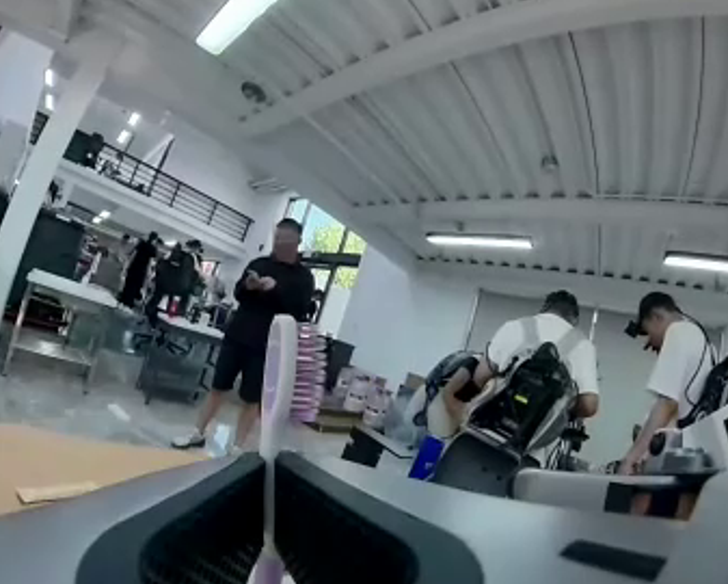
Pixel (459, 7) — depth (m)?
roughly 1.464 m

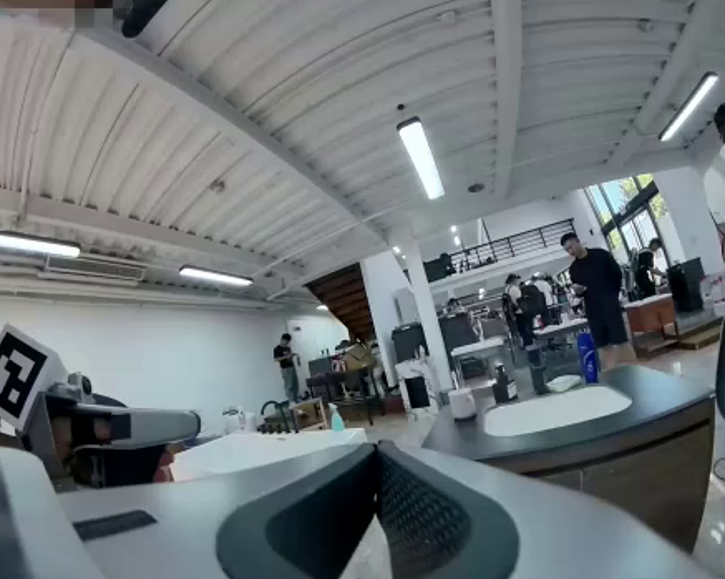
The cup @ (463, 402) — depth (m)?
roughly 0.754 m

